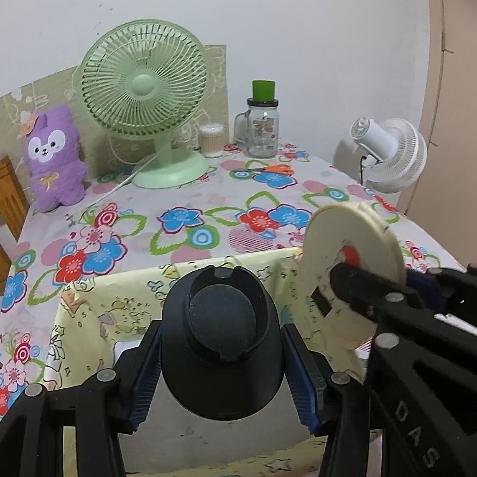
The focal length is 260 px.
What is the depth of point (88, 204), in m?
0.460
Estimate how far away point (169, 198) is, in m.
0.451
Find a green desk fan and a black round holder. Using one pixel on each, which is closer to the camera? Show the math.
Green desk fan: pixel (145, 72), depth ~ 29.3 cm
Black round holder: pixel (221, 358), depth ~ 9.3 cm
Compare the depths: 9.3 < 29.3
Answer: black round holder
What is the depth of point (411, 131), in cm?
58.7
